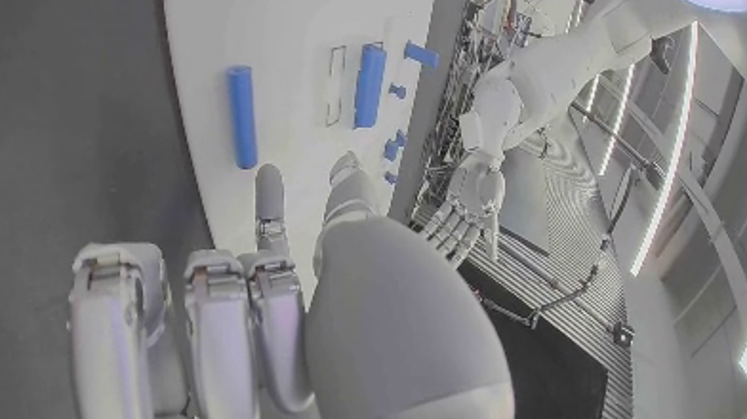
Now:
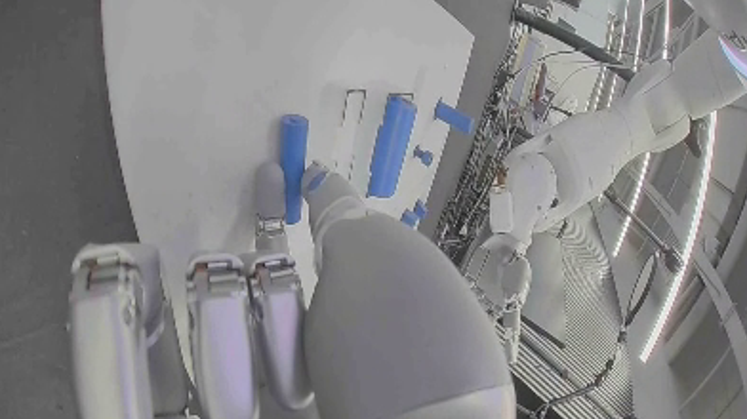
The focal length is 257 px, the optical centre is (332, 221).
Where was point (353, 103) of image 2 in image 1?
[337, 58]
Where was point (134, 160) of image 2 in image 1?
[191, 123]
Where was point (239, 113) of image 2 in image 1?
[258, 79]
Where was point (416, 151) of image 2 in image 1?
[391, 88]
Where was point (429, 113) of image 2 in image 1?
[399, 54]
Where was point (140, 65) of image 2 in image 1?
[192, 56]
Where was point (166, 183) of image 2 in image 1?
[213, 136]
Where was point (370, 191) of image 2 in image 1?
[356, 123]
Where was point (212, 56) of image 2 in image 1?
[238, 42]
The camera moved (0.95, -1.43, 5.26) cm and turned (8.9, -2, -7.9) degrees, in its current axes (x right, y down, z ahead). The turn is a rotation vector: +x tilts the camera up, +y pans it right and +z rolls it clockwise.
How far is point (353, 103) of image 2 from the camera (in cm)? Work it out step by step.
Same point in image 1: (337, 58)
Lens distortion: too large to triangulate
Depth ≈ 16.3 cm
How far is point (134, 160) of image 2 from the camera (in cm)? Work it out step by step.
Same point in image 1: (191, 123)
Lens distortion: too large to triangulate
Depth ≈ 8.2 cm
